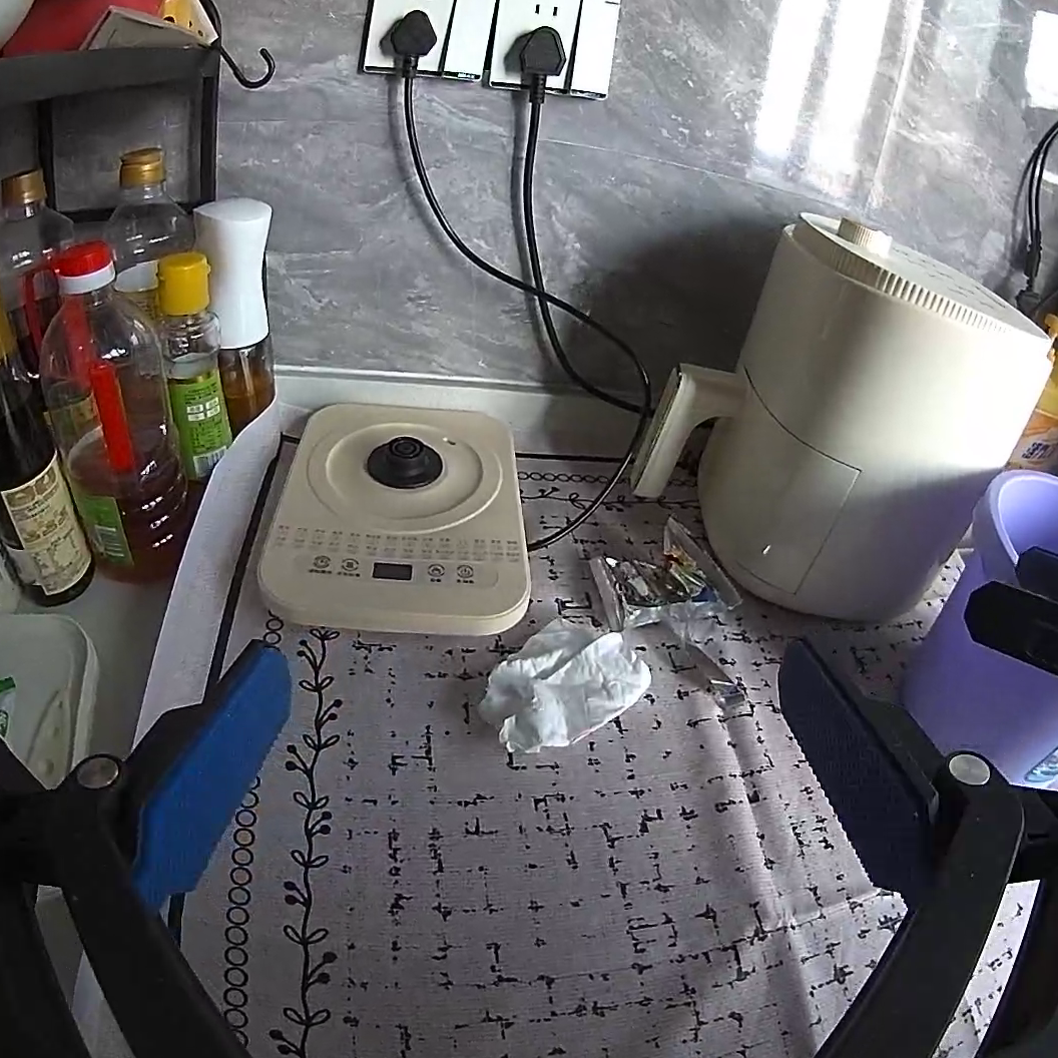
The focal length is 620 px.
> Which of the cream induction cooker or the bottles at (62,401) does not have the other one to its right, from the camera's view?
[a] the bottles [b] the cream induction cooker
b
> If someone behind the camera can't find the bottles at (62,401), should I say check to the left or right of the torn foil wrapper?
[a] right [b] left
b
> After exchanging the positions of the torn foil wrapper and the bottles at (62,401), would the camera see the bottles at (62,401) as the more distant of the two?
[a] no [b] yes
b
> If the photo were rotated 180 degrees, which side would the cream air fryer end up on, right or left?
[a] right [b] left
b
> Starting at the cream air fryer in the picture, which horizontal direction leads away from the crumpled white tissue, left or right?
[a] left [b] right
b
